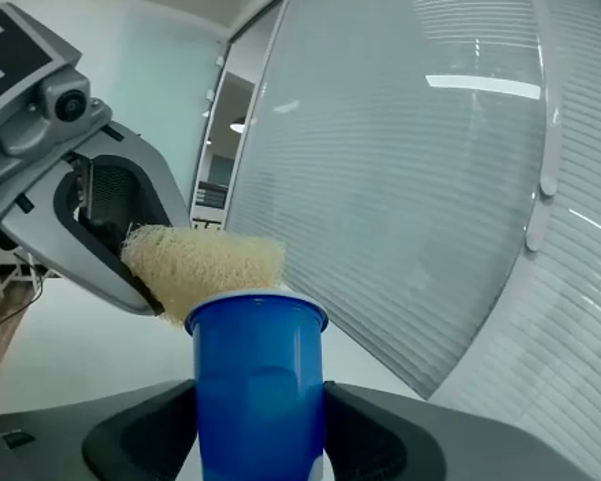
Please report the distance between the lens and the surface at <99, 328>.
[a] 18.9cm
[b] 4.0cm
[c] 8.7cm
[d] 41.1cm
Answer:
[a]
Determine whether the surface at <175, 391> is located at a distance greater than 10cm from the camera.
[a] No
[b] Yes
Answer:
[a]
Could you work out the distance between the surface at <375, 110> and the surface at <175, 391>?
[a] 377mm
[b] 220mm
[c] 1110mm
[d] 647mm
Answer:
[d]
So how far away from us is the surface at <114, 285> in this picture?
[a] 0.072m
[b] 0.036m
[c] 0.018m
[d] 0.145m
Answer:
[a]
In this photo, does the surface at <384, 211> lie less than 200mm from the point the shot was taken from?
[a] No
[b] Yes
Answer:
[a]
